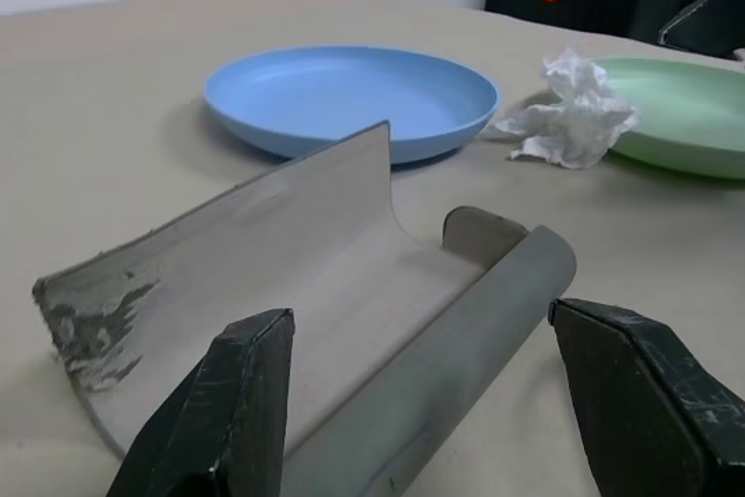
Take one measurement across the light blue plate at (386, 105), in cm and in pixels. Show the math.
Physical size: about 17.7 cm
Edges: (204, 95), (493, 111)
Size in the image = sqrt((493 - 204)^2 + (111 - 95)^2) = 289 px
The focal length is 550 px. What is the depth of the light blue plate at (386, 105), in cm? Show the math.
Distance = focal length * physical size / size in the image = 550 * 17.7 / 289 = 33.7 cm
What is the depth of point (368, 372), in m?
0.181
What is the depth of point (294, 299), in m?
0.204
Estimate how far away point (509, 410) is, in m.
0.176
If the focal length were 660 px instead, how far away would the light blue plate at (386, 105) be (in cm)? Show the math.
Distance = focal length * physical size / size in the image = 660 * 17.7 / 289 = 40.4 cm
